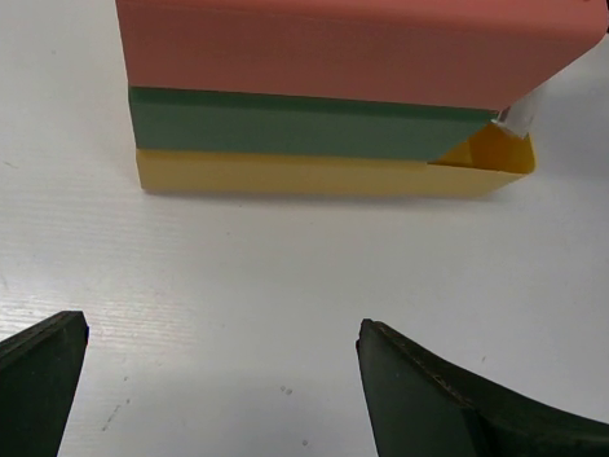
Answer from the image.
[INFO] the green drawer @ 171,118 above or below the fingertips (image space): above
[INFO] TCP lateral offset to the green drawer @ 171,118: 3.0cm left
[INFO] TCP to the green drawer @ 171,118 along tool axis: 14.6cm
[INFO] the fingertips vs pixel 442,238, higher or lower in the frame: lower
